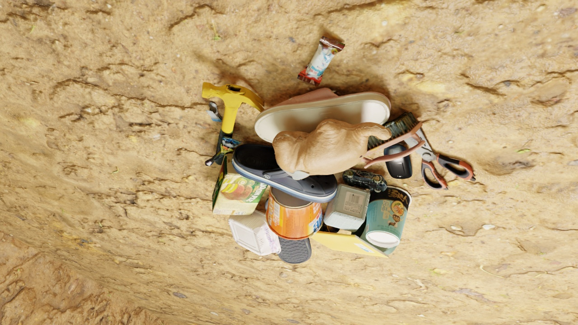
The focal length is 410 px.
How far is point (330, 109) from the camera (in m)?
0.779
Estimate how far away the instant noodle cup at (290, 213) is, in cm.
102.8
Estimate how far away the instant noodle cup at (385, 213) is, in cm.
99.1
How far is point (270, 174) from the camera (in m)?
0.891
